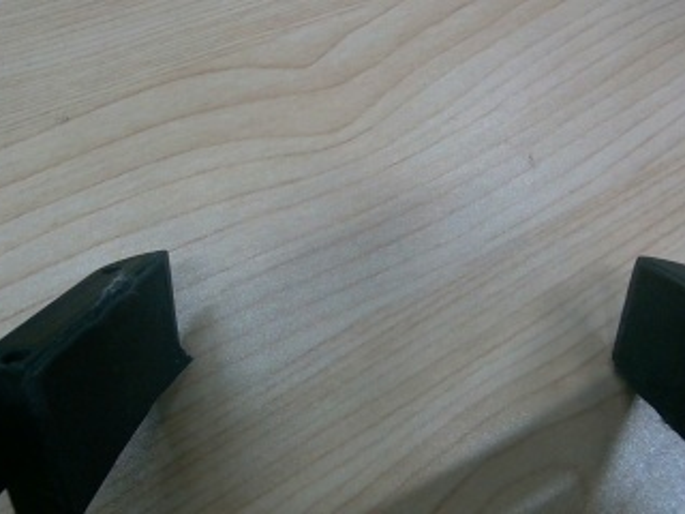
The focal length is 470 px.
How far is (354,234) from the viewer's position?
10.9 cm

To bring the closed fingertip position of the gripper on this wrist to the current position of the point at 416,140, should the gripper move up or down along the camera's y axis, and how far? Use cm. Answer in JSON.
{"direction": "up", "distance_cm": 3.8}

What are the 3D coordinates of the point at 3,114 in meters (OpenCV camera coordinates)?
(-0.091, -0.038, 0.126)

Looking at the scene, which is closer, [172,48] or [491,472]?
[491,472]

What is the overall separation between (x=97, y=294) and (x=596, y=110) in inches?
4.99

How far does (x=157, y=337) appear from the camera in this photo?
0.079 metres

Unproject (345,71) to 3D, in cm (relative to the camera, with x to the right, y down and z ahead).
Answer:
(0.1, -5.2, 13.1)

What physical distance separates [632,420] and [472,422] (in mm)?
32

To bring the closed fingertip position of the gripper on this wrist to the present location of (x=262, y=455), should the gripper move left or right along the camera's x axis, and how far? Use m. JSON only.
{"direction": "left", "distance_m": 0.028}

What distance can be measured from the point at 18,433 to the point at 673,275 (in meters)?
0.096

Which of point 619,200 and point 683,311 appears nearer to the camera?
point 683,311

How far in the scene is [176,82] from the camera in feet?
0.428

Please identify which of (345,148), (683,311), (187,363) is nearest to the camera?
(683,311)

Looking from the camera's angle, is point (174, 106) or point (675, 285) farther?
point (174, 106)

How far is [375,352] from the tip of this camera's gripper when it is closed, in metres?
0.021

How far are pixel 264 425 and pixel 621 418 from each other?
0.071 metres

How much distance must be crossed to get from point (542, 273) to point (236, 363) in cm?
7.0

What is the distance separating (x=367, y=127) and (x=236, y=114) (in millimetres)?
35

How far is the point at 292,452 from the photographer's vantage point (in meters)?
0.089

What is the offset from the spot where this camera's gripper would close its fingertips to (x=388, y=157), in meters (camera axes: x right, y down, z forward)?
(-0.001, -0.033, 0.005)

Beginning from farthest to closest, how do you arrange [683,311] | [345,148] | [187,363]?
1. [345,148]
2. [187,363]
3. [683,311]

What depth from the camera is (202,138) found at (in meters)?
0.122

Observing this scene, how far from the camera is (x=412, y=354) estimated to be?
0.318ft

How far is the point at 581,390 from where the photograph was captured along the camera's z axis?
0.305ft

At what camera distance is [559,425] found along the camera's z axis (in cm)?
9.0

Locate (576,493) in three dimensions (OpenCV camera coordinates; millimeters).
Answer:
(44, 44, 85)

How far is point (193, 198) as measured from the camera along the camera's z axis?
11.4 centimetres
